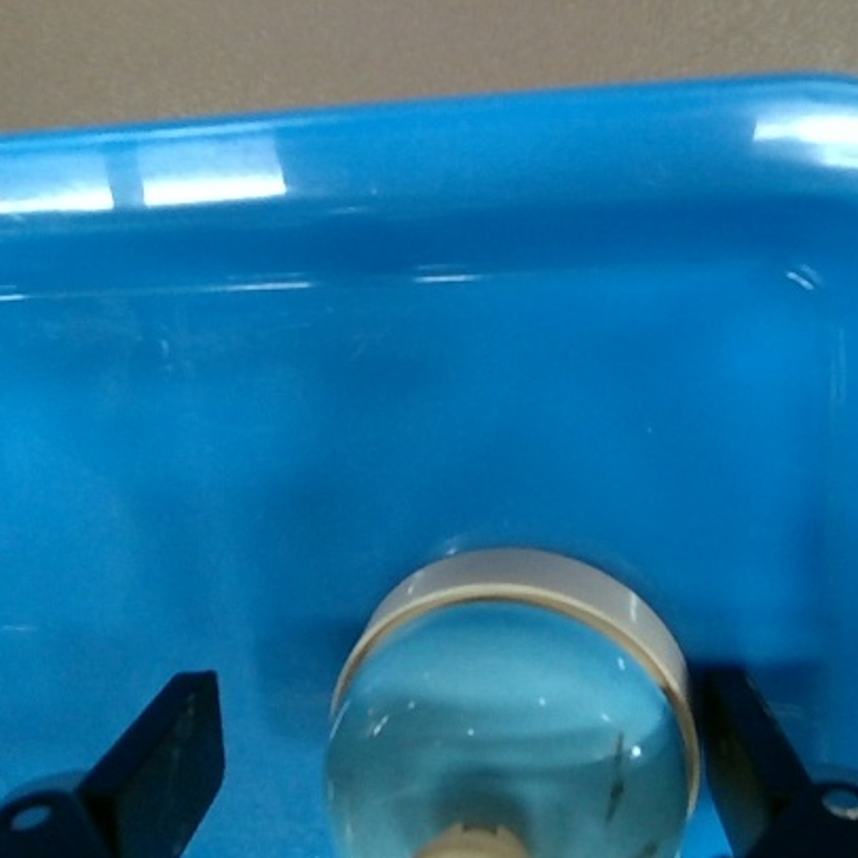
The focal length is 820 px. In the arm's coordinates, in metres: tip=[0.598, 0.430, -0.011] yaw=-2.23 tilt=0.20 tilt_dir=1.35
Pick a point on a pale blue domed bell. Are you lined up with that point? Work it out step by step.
Pale blue domed bell: at (514, 732)
Going straight down, the gripper lands at: (460, 683)
Gap right in the image ≈ 0.018 m
Gap up in the image ≈ 0.020 m (measured parallel to the ground, though from here the point appears below the landing spot)
Image right, in the arm's axes = (cos(yaw), sin(yaw)) = (cos(-2.23), sin(-2.23)) = (-0.612, -0.790)
Image up, in the arm's axes = (-sin(yaw), cos(yaw)) = (0.790, -0.612)
Move = gap right × image right + gap up × image up = 0.018 × (-0.612, -0.790) + 0.020 × (0.790, -0.612) = (0.005, -0.026) m
New position = tip + move = (0.598, 0.430) + (0.005, -0.026) = (0.603, 0.404) m
Length of the move = √(0.005² + (-0.026)²) = 0.026 m
Lined up (within 0.02 m)? 0.026 ≥ 0.02, so no
